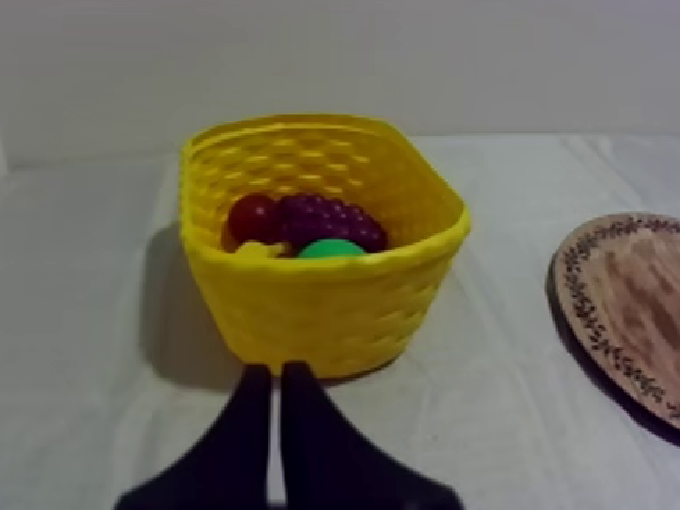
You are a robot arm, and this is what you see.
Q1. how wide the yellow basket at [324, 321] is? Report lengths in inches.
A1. 6.5 inches

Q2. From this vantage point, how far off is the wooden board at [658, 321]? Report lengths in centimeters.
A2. 35.8 centimeters

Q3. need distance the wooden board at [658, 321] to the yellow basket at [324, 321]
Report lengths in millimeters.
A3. 298 millimeters

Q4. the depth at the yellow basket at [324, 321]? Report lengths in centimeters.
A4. 31.8 centimeters

